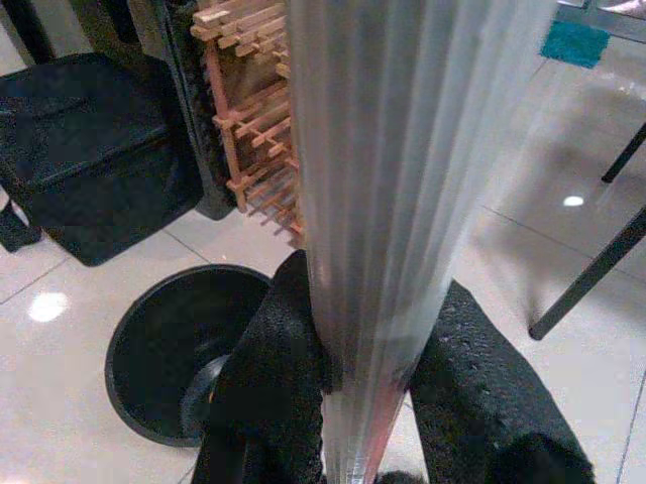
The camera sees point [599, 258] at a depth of 67 cm.
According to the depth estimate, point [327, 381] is 8 cm from the camera.
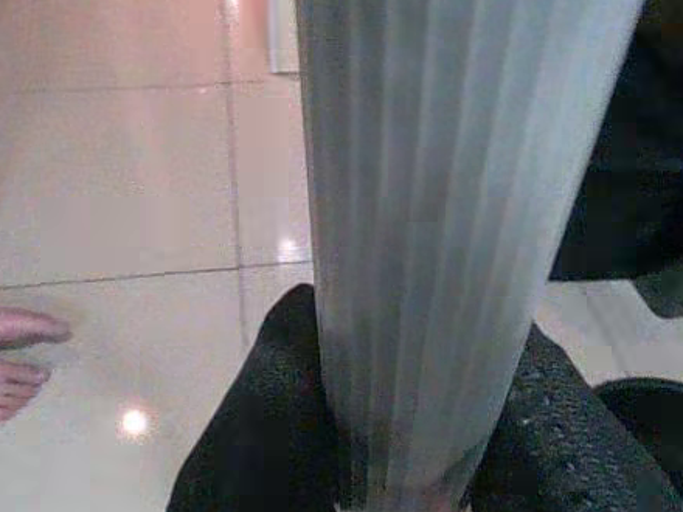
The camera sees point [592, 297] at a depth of 105 cm.
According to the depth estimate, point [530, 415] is 7 cm from the camera.
